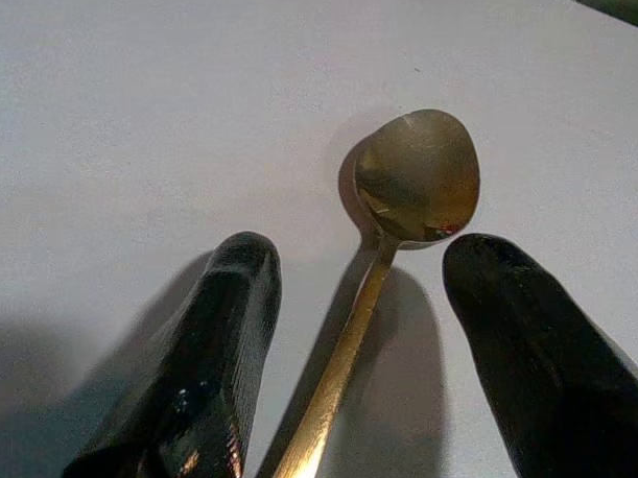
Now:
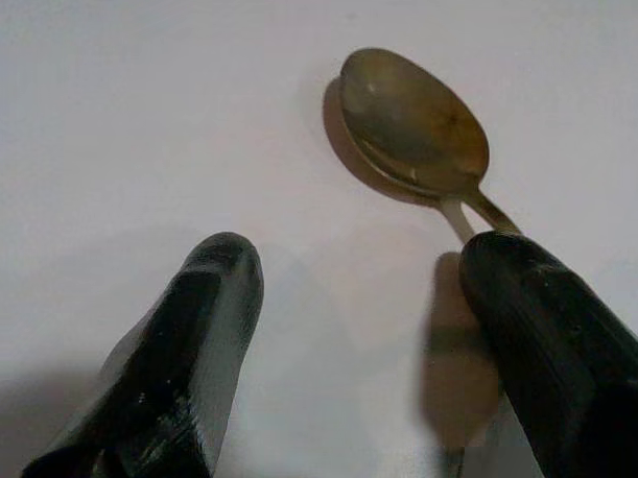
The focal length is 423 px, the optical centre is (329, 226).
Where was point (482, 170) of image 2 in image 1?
moved
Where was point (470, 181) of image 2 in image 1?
moved
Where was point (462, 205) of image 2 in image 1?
moved
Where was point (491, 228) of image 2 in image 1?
hidden
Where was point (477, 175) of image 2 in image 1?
moved
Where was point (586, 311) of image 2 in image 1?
on the gripper
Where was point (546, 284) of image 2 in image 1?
on the gripper
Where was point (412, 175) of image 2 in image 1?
moved
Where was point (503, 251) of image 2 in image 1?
on the gripper
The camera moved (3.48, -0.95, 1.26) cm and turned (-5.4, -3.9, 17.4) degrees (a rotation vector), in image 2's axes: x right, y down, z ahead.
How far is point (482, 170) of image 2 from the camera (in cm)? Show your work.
Same point in image 1: it moved, so can't triangulate
Depth ≈ 12.2 cm
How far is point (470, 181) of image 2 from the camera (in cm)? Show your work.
Same point in image 1: it moved, so can't triangulate
Depth ≈ 11.9 cm
